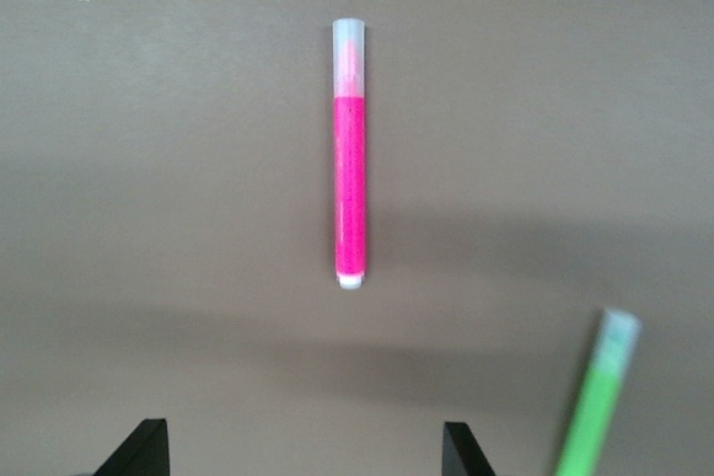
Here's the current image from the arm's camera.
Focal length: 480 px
Q1. Determine the displacement, expressed in the gripper frame, that brings the fingertips to the magenta pen at pixel (348, 31). Round it.
A1. That's 1 cm to the right, 16 cm up and 8 cm forward.

Q2. move needed by the fingertips to reach the light green pen at pixel (618, 330), gripper frame
Round it.
A2. Looks like 17 cm to the right, 1 cm up and 10 cm forward.

